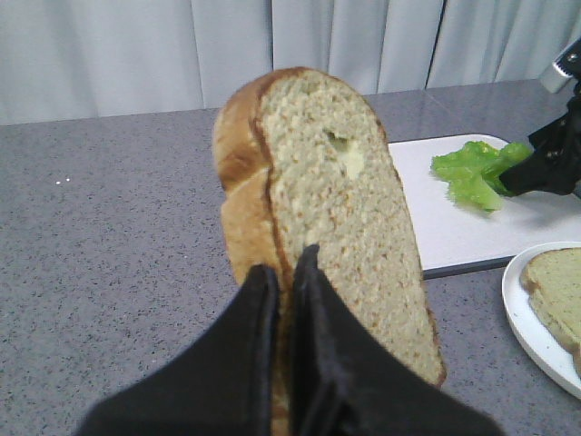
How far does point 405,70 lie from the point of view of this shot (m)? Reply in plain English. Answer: Roughly 0.772 m from the viewpoint.
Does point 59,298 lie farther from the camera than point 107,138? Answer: no
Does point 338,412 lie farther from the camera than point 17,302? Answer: no
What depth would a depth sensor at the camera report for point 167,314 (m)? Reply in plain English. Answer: About 0.381 m from the camera.
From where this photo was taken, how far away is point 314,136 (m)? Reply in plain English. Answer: About 0.145 m.
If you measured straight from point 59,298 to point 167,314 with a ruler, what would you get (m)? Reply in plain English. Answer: It's about 0.100 m.
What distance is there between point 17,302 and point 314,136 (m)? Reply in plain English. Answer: ~0.364 m
